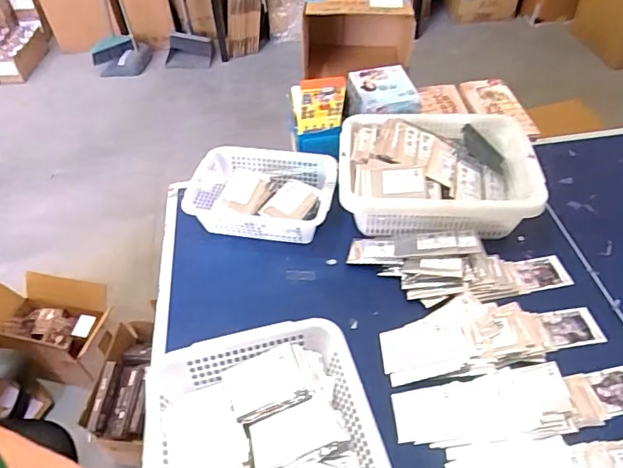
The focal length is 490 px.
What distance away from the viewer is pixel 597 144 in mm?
1125

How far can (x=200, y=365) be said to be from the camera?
2.224 ft

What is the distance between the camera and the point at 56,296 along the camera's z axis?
64.04 inches

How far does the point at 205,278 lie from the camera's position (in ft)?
2.97

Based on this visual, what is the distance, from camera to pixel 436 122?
100.0 centimetres

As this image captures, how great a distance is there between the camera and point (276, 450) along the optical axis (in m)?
0.65

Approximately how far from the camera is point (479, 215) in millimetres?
845

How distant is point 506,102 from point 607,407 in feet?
2.56

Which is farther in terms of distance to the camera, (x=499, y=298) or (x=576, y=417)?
(x=499, y=298)

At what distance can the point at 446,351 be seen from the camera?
735mm

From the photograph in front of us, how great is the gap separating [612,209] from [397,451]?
0.67 metres

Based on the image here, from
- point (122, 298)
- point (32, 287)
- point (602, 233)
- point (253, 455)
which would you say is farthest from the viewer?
point (122, 298)

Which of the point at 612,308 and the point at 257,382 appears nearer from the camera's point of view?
the point at 257,382

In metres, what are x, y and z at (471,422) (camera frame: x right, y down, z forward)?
(0.222, 0.260, 0.675)

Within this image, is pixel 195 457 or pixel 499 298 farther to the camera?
pixel 499 298

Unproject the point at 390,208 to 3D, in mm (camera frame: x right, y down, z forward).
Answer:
(137, -44, 846)

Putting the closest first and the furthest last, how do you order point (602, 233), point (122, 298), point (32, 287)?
point (602, 233)
point (32, 287)
point (122, 298)

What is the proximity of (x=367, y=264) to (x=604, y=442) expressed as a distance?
1.427 ft

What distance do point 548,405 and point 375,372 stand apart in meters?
0.24

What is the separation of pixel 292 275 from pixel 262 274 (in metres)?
0.06

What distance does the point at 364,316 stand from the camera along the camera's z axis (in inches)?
32.33

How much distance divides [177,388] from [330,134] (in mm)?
607

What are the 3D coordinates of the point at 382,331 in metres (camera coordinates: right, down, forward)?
(0.116, 0.160, 0.800)
